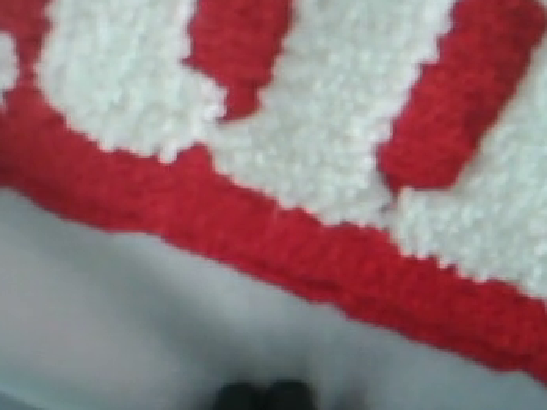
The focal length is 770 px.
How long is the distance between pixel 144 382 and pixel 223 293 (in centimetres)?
1.8

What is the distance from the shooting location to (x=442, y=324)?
111 mm

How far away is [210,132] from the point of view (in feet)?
0.334

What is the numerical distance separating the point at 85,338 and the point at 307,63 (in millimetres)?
52

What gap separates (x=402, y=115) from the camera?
99 mm

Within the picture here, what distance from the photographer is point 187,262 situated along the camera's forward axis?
0.366ft

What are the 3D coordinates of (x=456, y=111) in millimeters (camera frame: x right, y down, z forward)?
(23, -12, 98)

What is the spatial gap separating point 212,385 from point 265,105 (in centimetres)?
4.4

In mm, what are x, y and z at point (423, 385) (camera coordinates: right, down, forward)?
(22, 27, 114)

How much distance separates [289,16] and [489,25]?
2.4 centimetres

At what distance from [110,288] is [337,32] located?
4.9 centimetres

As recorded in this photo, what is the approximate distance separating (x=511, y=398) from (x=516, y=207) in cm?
3.0

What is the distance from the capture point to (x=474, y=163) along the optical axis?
0.330 feet

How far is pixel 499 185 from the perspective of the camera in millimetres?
101

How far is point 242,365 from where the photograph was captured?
0.377 feet

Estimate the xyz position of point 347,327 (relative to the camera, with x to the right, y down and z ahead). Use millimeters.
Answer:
(11, 18, 113)

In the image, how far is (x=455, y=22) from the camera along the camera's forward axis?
9.4cm

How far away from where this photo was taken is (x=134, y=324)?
113 mm
